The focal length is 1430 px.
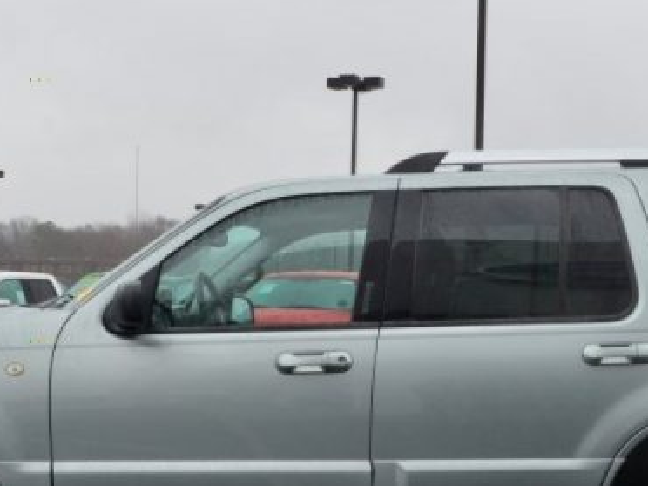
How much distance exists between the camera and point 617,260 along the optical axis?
557 cm

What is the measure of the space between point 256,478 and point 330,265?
3.02 ft

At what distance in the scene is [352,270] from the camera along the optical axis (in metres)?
5.72

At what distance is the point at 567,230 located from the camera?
5.64m

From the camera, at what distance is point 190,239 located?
18.9 feet

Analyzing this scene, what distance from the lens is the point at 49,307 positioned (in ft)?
19.6

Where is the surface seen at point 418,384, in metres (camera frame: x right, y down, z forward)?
(0.36, 0.54, 5.42)

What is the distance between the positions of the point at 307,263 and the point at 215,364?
1.93 ft

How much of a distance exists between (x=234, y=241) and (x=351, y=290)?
53 centimetres

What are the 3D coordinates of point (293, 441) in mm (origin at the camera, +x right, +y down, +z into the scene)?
(-116, 758, 5449)

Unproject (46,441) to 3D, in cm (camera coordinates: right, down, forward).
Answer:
(-108, 77, 559)

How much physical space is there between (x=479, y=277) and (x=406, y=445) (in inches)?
28.5

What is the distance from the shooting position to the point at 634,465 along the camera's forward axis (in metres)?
5.46

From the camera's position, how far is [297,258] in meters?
5.82

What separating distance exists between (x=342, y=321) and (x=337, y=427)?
16.6 inches

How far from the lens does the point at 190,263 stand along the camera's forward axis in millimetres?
5782

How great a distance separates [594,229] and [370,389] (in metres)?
1.11

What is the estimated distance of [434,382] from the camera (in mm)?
5418
